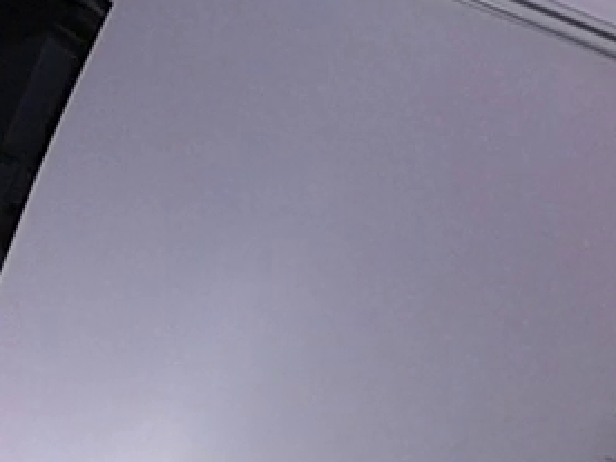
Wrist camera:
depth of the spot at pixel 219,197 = 33.2 in.
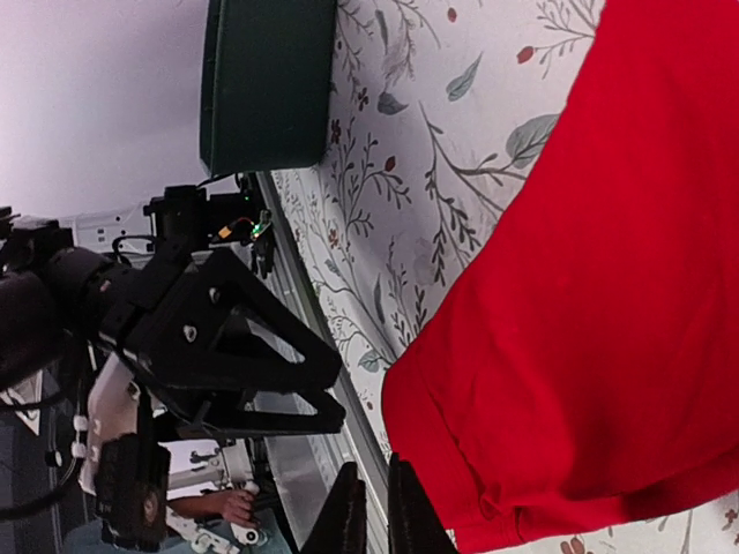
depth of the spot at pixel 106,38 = 16.8 in.
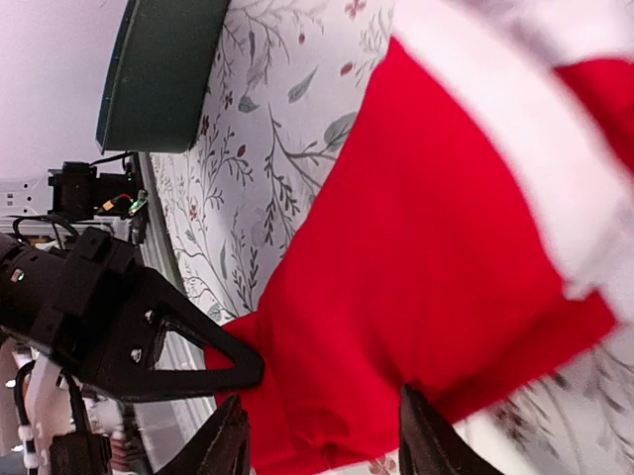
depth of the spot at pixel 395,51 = 4.4 in.
